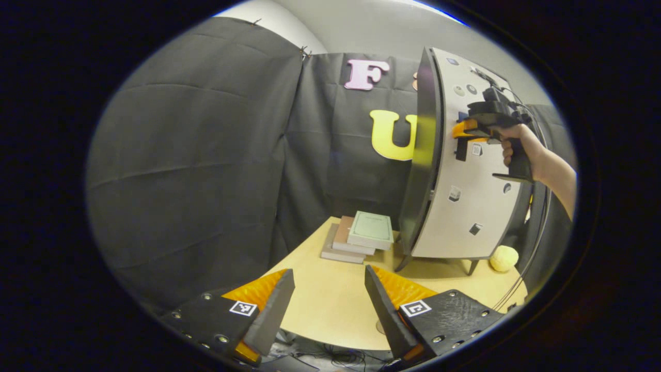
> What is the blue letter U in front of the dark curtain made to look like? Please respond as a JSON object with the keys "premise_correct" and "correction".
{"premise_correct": false, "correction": "The letter U is yellow, not blue."}
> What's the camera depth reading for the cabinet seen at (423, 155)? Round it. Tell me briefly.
50 cm, roughly.
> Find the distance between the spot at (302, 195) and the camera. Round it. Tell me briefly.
99 cm, roughly.
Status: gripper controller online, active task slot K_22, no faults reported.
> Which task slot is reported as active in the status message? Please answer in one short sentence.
The active task slot is K_22.
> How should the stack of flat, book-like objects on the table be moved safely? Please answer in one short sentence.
They should be lifted one at a time from the top, with a firm grip, so that the stack does not slide.
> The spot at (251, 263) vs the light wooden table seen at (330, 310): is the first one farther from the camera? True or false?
true
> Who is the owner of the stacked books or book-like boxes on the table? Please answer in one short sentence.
The photo does not show who owns them, so I cannot tell.
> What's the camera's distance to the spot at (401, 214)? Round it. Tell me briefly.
I'd estimate 71 cm.
